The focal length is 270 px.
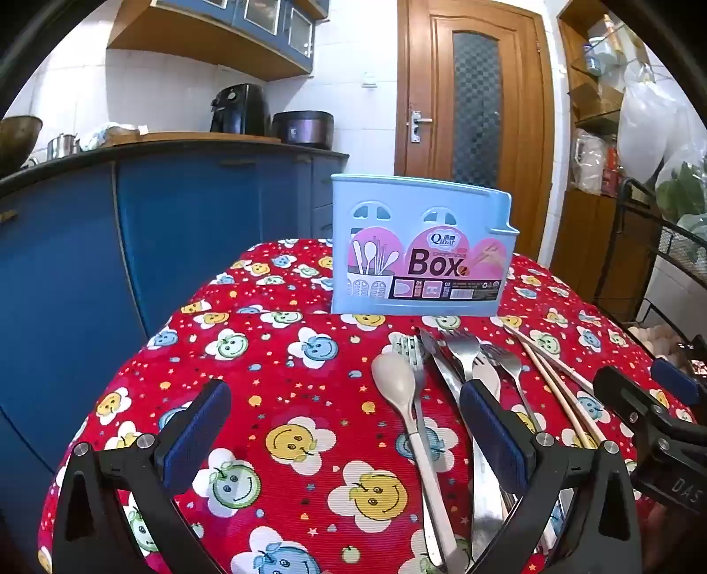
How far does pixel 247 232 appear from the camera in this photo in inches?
29.73

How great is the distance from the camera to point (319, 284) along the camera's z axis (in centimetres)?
34.2

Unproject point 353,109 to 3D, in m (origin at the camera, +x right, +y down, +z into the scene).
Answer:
(0.027, -1.054, 1.218)

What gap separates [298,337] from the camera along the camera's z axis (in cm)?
22.2

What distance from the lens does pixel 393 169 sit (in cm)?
132.4

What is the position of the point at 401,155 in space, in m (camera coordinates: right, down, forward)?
(0.273, -0.764, 1.251)

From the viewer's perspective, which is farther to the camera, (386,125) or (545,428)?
(386,125)

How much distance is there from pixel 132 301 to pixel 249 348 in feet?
1.339

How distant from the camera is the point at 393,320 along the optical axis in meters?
0.245

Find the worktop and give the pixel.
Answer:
(283,398)

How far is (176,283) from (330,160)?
3.284 feet

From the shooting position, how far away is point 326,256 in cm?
43.5

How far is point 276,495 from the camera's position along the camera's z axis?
107mm

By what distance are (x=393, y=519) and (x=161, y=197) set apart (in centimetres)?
61.0

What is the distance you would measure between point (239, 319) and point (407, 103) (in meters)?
1.414

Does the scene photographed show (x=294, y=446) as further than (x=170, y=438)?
Yes

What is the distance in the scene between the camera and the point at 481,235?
23.1cm

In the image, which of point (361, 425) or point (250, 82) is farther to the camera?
point (250, 82)
